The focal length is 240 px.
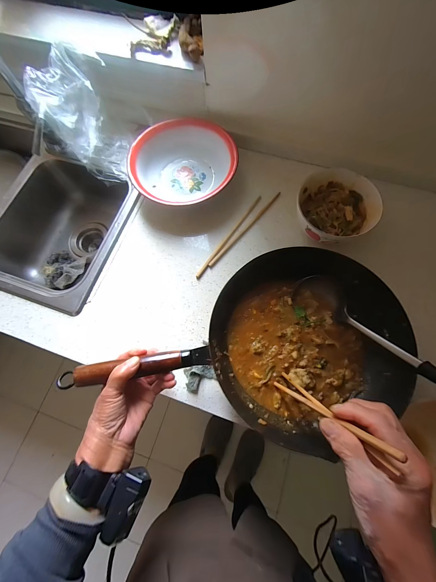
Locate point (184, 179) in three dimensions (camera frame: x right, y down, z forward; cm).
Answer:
(-7.8, -25.9, 56.8)

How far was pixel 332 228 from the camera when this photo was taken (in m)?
0.47

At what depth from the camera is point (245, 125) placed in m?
0.58

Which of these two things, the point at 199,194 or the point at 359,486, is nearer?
the point at 359,486

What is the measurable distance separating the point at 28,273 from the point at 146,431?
0.86 meters

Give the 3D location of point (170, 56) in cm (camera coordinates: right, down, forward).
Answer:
(-9.7, -47.4, 49.3)

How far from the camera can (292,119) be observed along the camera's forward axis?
571 millimetres

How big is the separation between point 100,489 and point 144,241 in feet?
1.38

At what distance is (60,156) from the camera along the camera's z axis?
618 mm

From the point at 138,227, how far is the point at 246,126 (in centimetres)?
35.2

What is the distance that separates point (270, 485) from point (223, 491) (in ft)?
0.68

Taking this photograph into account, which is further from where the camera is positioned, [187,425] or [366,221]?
[187,425]

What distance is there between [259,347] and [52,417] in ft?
4.46

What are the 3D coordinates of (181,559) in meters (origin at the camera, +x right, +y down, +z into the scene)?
(-0.051, 0.377, 0.343)

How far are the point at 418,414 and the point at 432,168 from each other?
50.8 centimetres

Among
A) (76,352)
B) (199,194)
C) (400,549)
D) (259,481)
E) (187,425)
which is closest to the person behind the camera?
(400,549)

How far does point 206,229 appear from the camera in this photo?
1.774ft

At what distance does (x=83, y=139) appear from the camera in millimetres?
516

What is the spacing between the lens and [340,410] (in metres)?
0.27

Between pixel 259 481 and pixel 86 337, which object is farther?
pixel 259 481

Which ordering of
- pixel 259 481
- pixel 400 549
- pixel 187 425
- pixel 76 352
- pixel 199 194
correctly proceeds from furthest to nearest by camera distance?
1. pixel 187 425
2. pixel 259 481
3. pixel 199 194
4. pixel 76 352
5. pixel 400 549

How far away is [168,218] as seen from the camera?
0.55 meters

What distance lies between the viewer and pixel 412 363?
1.137 feet
